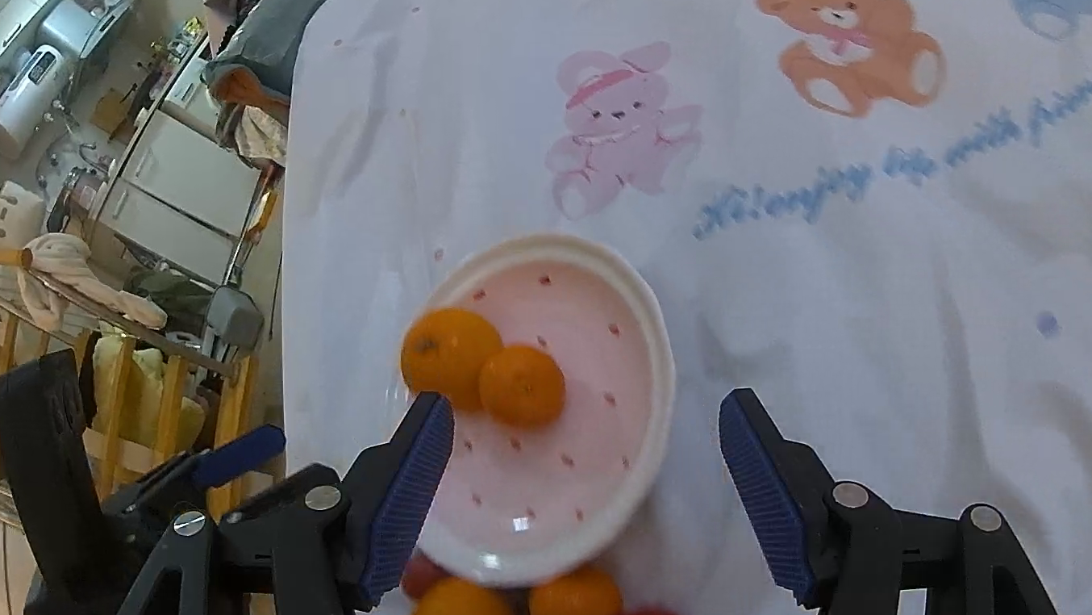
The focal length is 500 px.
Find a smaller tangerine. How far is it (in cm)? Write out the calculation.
Position in the image: (523, 384)
Opposite edges: (479, 386), (564, 386)
Size in pixels = 564 - 479 = 85 px
Real size: about 4.5 cm
Distance = focal length * real size / size in pixels = 500 * 4.5 / 85 = 26.5 cm
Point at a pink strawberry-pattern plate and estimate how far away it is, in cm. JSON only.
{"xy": [527, 504], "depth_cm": 24.8}
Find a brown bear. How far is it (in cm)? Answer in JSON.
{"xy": [868, 52], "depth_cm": 23.6}
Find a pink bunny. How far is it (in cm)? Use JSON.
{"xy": [626, 140], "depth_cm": 31.2}
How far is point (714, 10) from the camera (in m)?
0.312
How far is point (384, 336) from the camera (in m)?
0.347
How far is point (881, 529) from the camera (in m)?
0.063
